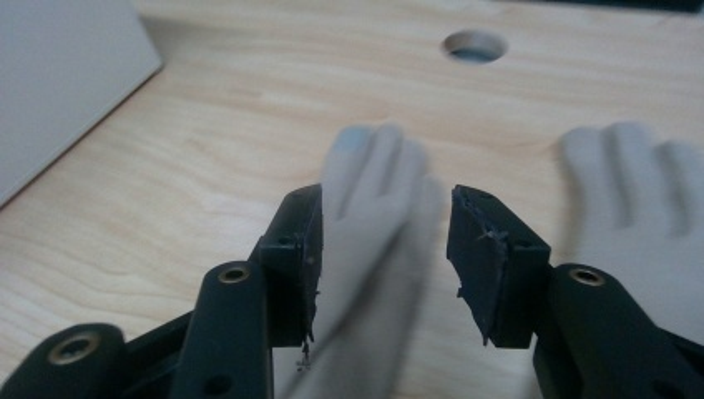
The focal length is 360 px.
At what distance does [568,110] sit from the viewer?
0.238m

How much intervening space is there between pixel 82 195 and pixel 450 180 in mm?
227

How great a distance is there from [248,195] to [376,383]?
0.410 feet

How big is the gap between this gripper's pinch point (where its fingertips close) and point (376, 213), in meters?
0.075

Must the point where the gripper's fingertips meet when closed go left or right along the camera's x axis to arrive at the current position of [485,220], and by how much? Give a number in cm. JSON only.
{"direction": "right", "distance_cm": 2.2}

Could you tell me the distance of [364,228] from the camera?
18.2 cm

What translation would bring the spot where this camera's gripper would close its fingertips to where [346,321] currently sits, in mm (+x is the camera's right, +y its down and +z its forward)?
(-11, 47, 46)

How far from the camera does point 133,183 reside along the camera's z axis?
22.8 centimetres

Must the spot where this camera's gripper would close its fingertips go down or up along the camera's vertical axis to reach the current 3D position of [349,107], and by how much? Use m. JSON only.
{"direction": "up", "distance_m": 0.072}

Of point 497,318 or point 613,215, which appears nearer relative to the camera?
point 497,318

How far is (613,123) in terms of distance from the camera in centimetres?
21.3

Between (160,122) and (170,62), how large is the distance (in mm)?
80

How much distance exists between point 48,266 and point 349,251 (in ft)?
0.540

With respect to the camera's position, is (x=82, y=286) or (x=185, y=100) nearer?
(x=82, y=286)

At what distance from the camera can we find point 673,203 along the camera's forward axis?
166 millimetres

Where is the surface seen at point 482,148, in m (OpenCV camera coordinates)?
(0.081, -0.031, 0.223)

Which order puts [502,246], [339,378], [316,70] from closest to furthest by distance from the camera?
[502,246], [339,378], [316,70]

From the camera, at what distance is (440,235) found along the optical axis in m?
0.189

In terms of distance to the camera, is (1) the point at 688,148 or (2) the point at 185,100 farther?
(2) the point at 185,100

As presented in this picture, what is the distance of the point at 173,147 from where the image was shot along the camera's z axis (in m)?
0.246

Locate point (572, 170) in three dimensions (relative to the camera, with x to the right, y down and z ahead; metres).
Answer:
(0.124, -0.016, 0.201)

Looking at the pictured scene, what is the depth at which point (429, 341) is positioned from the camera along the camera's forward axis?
0.157m

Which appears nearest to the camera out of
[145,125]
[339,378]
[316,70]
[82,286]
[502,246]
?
[502,246]

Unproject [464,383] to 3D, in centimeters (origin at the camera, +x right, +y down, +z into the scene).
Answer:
(4.6, 7.5, 14.6)

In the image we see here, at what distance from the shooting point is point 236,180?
0.730 ft

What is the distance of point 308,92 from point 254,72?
55mm

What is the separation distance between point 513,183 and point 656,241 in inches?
2.74
